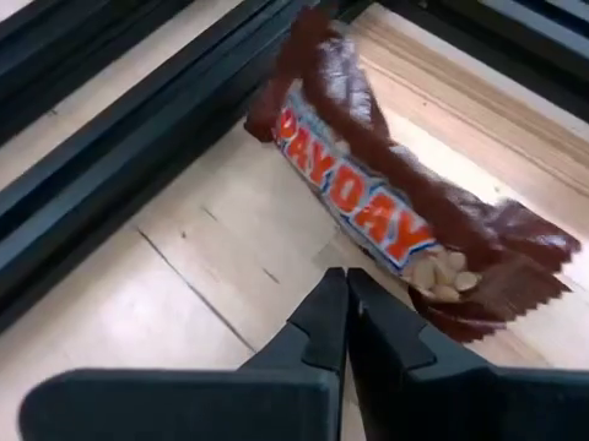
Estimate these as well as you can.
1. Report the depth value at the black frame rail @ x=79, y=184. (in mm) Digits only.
111
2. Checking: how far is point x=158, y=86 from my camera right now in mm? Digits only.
120
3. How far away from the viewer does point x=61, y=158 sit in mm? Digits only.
112
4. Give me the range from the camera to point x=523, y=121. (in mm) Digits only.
115
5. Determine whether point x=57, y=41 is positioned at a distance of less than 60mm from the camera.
No.
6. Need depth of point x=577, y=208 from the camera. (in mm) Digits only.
104
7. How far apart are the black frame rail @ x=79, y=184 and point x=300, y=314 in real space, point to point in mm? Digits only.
74
